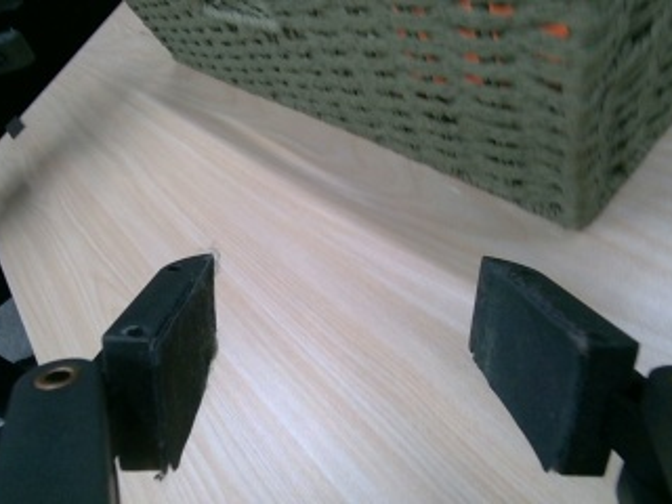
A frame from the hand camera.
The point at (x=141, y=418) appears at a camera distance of 0.07 m.
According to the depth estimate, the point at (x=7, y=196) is 0.46 m from the camera.
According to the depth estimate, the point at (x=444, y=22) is 0.15 m from the camera.
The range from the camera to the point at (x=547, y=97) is 0.14 m.
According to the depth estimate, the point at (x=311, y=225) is 0.26 m from the camera.
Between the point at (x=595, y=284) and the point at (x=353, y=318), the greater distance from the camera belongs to the point at (x=353, y=318).
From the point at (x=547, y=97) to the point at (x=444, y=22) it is 0.04 m.
